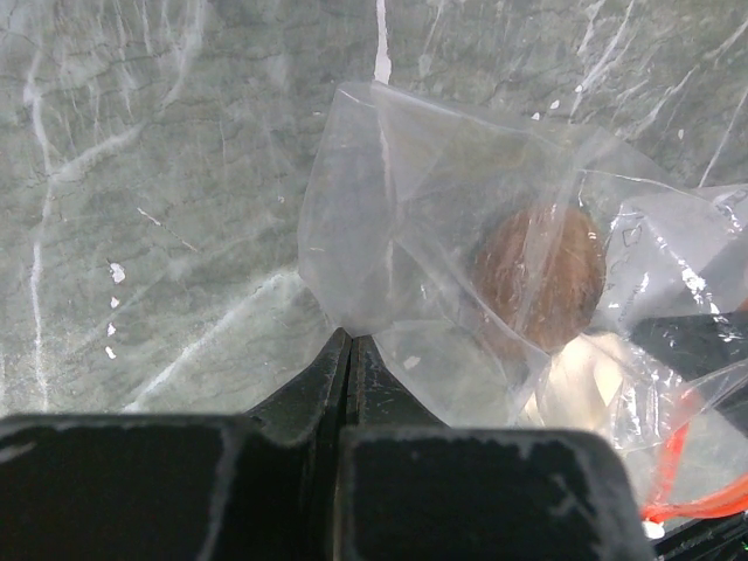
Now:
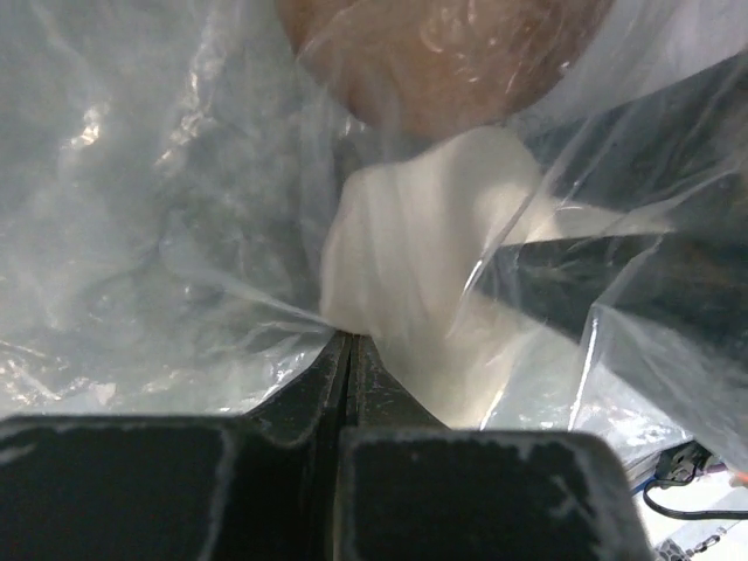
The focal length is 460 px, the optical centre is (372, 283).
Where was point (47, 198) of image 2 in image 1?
[459, 250]
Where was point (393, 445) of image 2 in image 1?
on the gripper
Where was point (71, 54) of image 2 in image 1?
[501, 197]
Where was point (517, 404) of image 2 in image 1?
hidden
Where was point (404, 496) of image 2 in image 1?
on the gripper
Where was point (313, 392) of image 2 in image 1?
on the gripper
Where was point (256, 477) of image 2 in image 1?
on the gripper
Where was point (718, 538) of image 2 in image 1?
out of view
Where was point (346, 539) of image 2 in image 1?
on the gripper
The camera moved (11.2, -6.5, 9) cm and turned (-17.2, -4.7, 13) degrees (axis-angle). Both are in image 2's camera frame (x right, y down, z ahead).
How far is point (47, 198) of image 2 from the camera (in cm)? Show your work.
Match in image 1: (459, 250)
Lens distortion: small
Corrected for the turn = (459, 250) rotated by (17.2, 4.7, -13) degrees = (480, 77)
Parallax in x = 480 - 47 = 433 px
Pixels from centre = 480 - 372 = 108 px
Depth = (focal length × move right - pixels from centre × move ahead) / parallax = (460 × 11.2 - 108 × 9) / 433 = (5152 - 972) / 433 = 4180 / 433 = 9.7 cm
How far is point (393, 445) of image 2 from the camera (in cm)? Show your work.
Match in image 1: it moves with the camera, so can't triangulate
Estimated depth ≈ 3.4 cm
